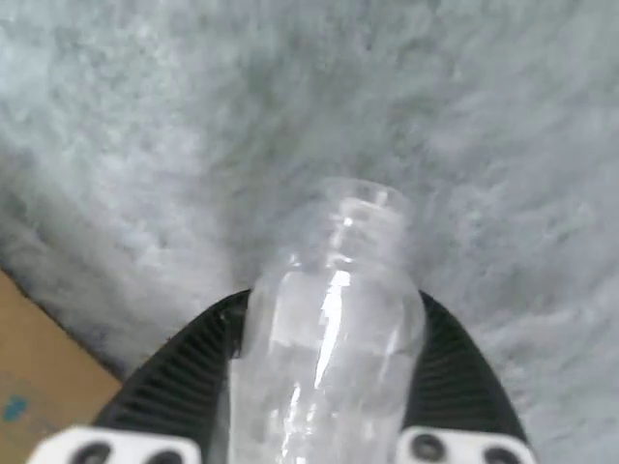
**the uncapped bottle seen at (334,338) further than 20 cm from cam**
no

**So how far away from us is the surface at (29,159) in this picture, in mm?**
111 mm

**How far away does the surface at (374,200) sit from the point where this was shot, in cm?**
10.8 cm

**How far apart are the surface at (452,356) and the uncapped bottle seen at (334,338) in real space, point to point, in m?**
0.031 m

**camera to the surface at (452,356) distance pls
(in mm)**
102 mm

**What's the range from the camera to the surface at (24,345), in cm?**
11.8 cm

